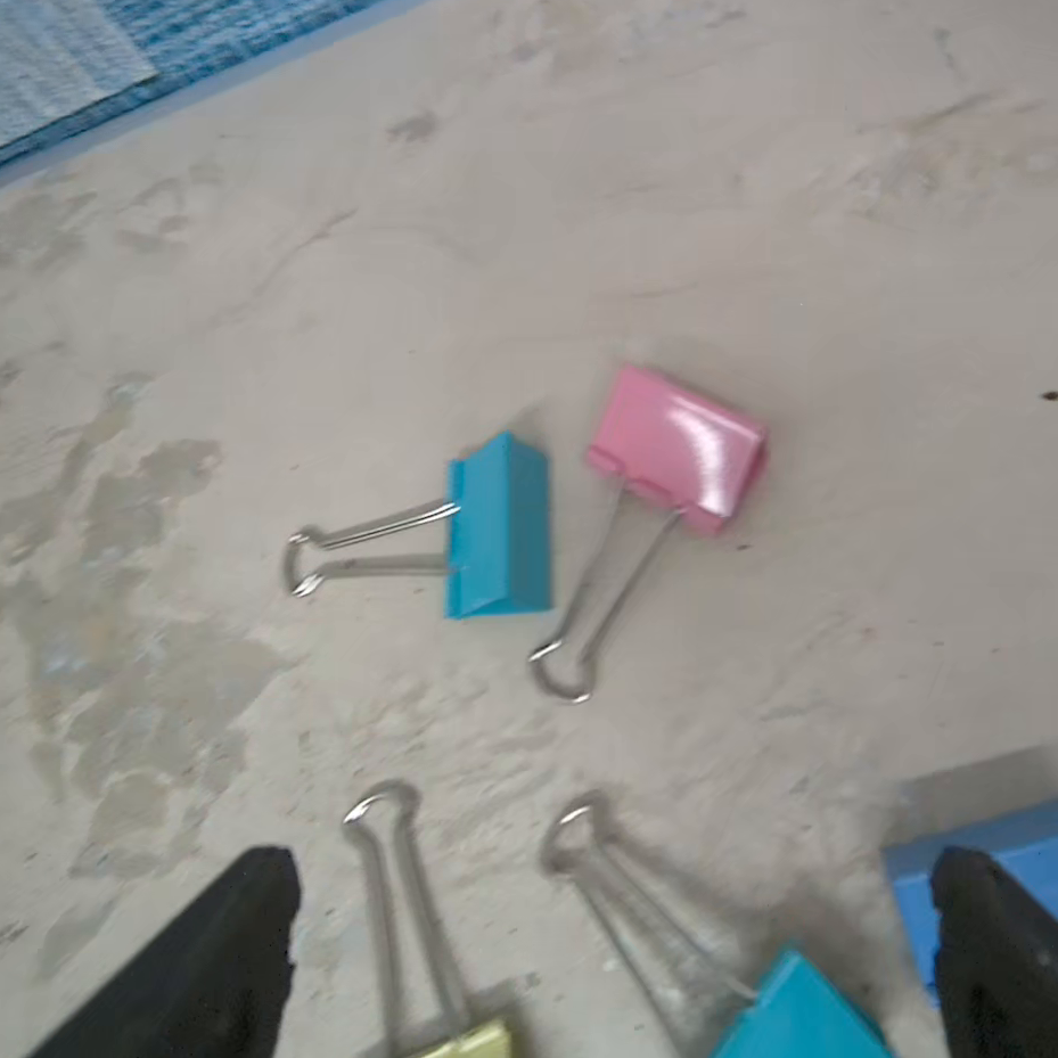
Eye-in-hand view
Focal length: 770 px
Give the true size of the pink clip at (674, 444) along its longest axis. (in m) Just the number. 0.051
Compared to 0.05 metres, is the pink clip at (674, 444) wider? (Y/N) N.
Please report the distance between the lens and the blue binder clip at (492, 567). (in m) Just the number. 0.234
